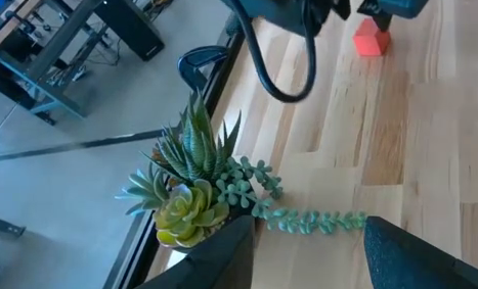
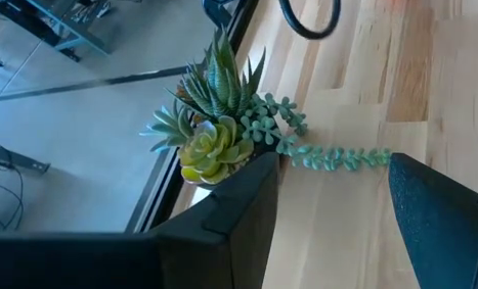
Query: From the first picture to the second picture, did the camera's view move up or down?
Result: down
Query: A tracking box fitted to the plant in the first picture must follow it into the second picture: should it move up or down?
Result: up
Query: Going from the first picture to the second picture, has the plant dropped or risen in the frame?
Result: risen
